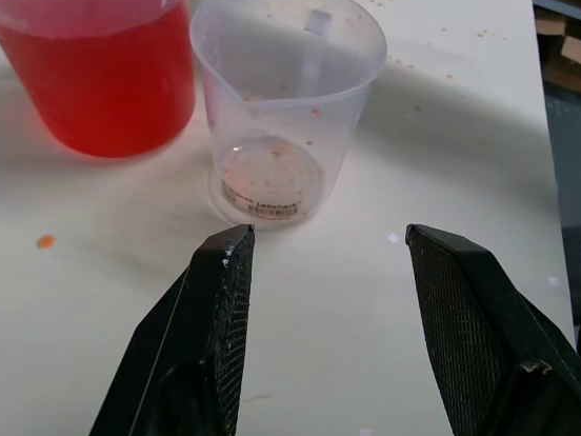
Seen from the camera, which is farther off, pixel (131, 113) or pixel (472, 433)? Pixel (131, 113).
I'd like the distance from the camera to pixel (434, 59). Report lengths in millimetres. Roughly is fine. 303 millimeters.
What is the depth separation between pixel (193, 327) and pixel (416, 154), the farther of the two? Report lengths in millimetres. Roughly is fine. 184 millimeters.
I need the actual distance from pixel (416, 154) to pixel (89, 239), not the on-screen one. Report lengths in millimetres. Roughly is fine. 185 millimeters.
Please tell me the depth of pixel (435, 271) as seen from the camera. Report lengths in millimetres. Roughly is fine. 86 millimeters.
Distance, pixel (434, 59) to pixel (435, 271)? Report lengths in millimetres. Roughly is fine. 263 millimeters.
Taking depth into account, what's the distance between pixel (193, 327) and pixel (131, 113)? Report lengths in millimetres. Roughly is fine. 161 millimeters.
